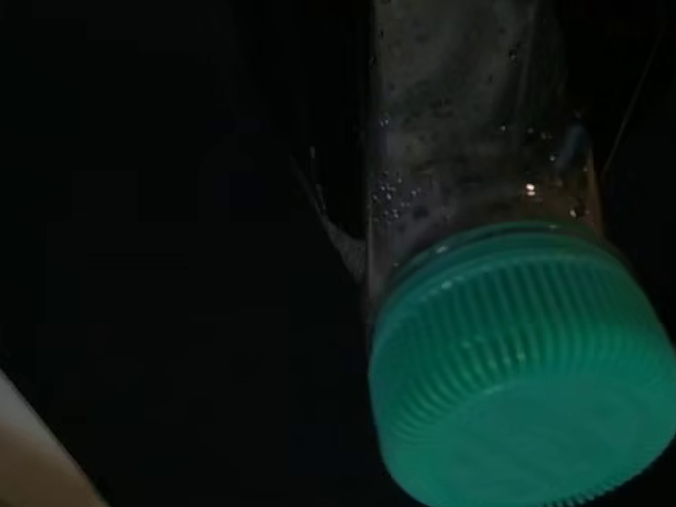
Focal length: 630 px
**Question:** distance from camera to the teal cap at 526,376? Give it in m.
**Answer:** 0.058m.

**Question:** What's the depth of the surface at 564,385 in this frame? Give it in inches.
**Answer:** 2.3in.

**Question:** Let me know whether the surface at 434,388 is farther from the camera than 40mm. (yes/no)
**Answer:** Yes.

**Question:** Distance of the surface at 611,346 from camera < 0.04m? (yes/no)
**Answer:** No.

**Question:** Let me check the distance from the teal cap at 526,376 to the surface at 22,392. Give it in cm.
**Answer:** 66.4cm.

